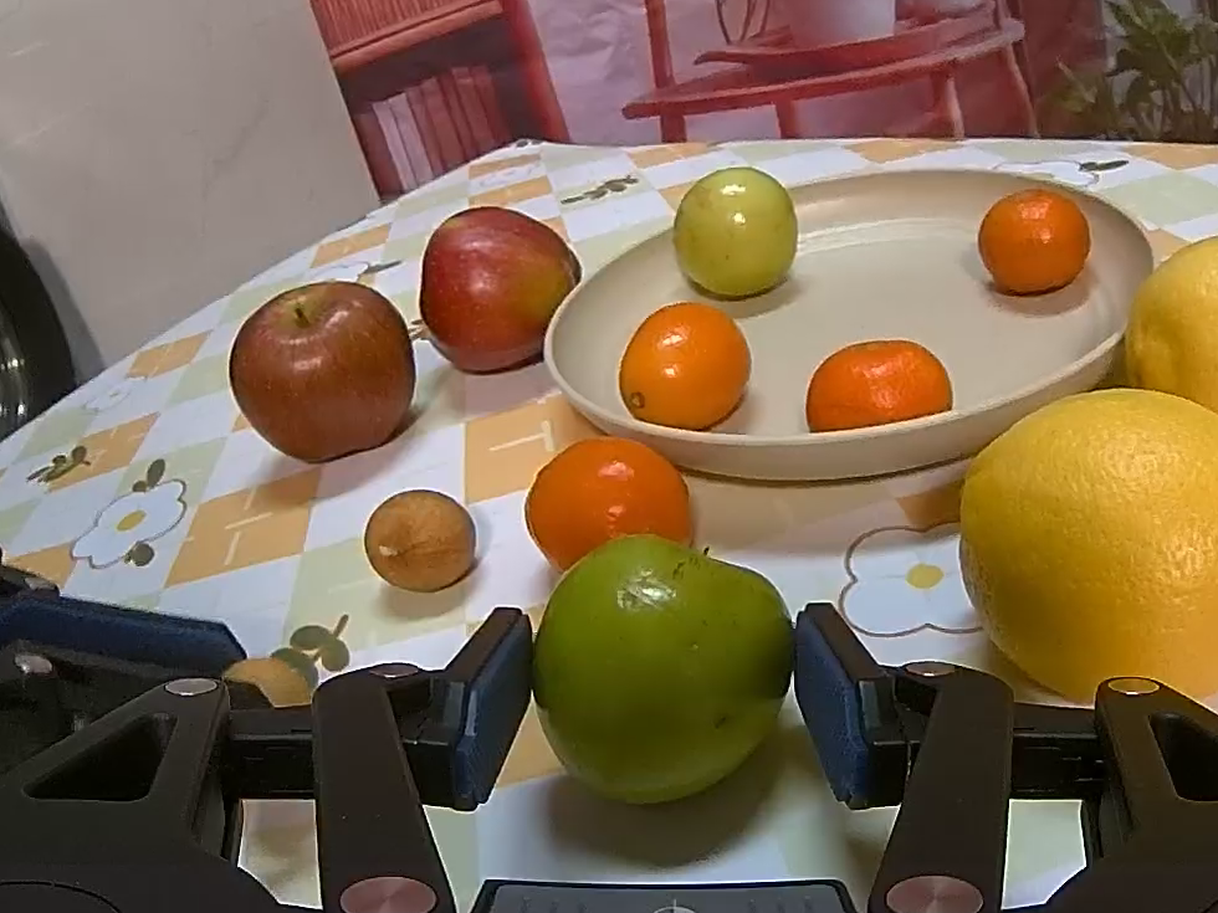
The orange @ x=681, y=375 has a depth from the camera of 26 centimetres.
The green apple @ x=660, y=650 has a depth from the camera of 13 centimetres.
The small brown fruit @ x=419, y=538 has a depth from the camera of 23 centimetres.
The beige plate @ x=889, y=263 has a depth from the camera of 34 centimetres.
The width across the green apple @ x=660, y=650 works out to 4 centimetres.
The small brown fruit @ x=419, y=538 measures 3 centimetres across.
